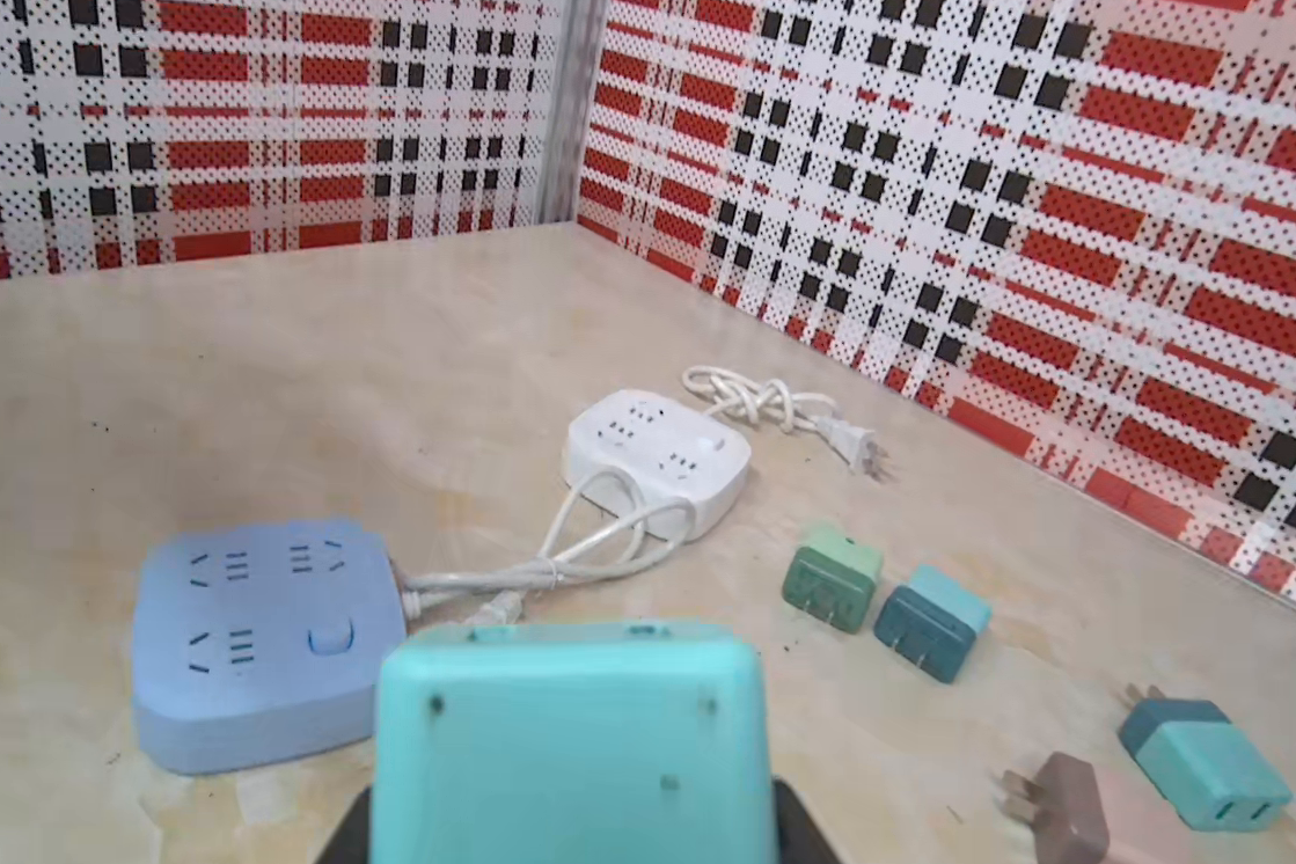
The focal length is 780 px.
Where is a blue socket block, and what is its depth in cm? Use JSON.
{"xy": [254, 644], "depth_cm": 29.1}
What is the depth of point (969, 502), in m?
0.530
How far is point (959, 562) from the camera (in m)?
0.468
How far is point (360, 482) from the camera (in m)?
0.435
